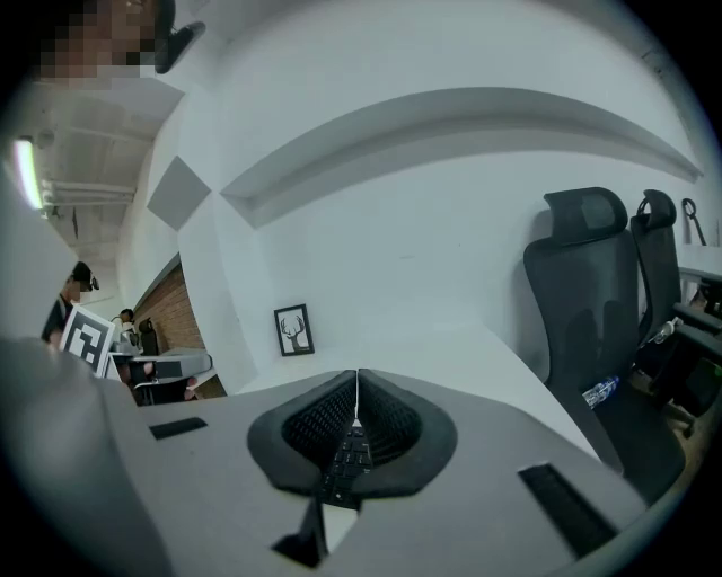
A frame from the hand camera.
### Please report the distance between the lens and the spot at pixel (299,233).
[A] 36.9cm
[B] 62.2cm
[B]

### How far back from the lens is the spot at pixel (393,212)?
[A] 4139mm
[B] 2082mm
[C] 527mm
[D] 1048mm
[C]

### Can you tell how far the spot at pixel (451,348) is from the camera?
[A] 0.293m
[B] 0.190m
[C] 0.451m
[C]

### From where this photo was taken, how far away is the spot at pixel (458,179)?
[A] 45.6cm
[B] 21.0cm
[A]

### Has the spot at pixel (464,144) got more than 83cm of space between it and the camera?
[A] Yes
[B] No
[B]

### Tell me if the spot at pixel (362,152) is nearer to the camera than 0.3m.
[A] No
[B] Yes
[A]

